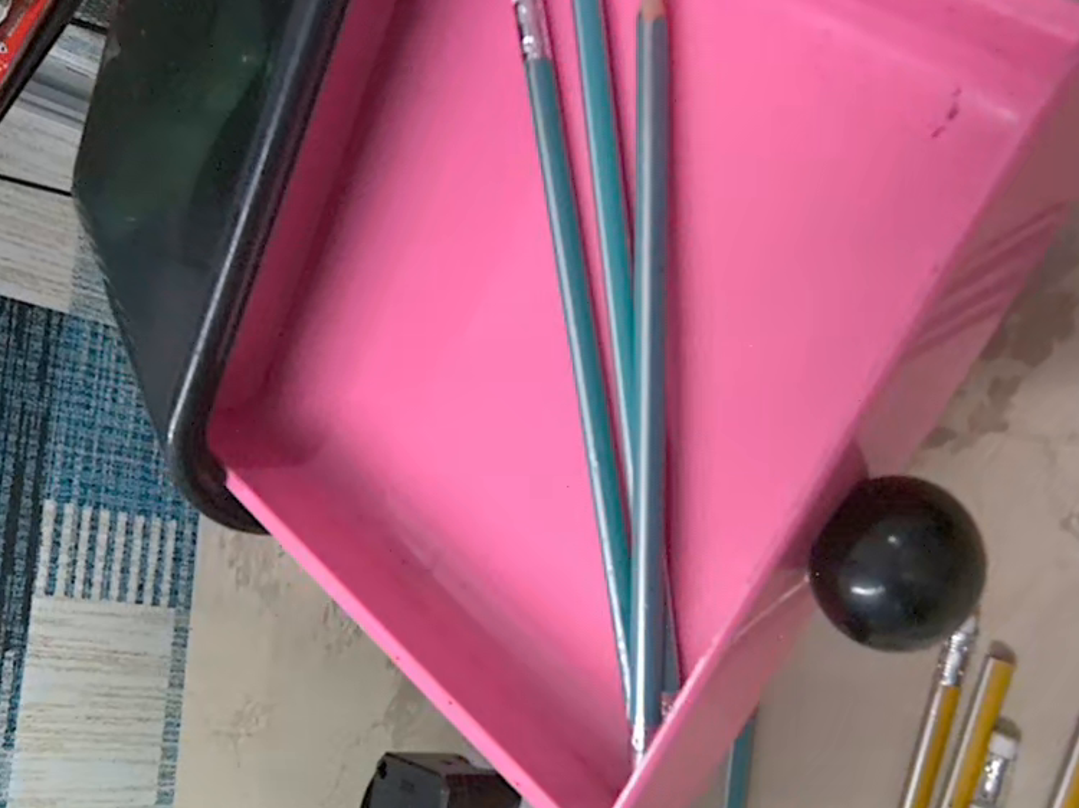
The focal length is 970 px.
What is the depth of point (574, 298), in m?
0.239
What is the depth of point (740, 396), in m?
0.219
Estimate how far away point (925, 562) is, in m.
0.173
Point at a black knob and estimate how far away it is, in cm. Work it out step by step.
Location: (898, 564)
Edge pixels: (839, 506), (958, 624)
Size in the image = sqrt((958 - 839)^2 + (624 - 506)^2) = 168 px
Physical size: about 2.9 cm
Depth = focal length * physical size / size in the image = 970 * 2.9 / 168 = 16.7 cm
